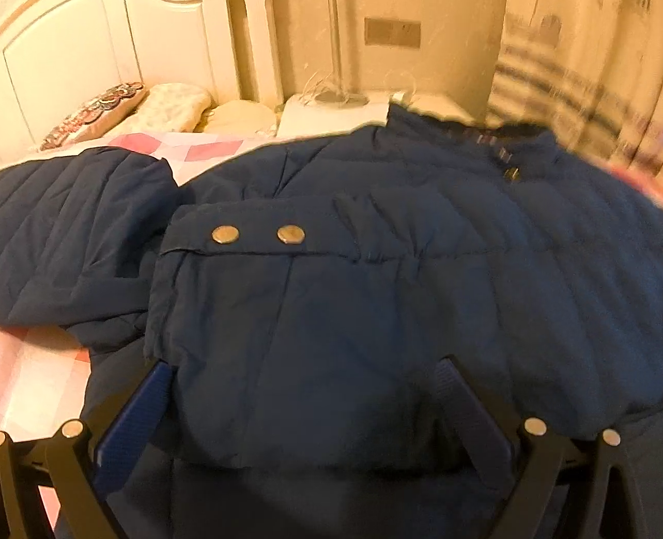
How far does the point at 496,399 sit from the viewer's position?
0.266 ft

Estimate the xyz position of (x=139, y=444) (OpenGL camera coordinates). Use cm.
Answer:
(-5.7, -5.3, -7.3)

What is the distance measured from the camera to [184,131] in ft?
2.186

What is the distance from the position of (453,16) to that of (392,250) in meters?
1.002

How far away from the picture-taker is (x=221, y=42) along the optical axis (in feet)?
2.343

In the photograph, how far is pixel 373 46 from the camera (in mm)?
789

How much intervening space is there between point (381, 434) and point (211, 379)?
6.4cm

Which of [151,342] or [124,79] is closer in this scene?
[151,342]

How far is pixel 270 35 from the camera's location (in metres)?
0.707

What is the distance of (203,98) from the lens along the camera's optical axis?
2.560ft

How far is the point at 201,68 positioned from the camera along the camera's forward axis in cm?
77.0

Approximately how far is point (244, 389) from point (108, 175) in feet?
0.571

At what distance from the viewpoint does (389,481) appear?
0.095m

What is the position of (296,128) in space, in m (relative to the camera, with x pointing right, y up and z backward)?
(-0.076, 0.329, -0.696)

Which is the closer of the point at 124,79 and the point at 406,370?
the point at 406,370

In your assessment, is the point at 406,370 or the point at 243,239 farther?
the point at 243,239

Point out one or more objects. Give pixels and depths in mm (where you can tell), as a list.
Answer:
- curtain (579, 86)
- white nightstand (331, 112): 749 mm

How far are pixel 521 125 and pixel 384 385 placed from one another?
0.345m
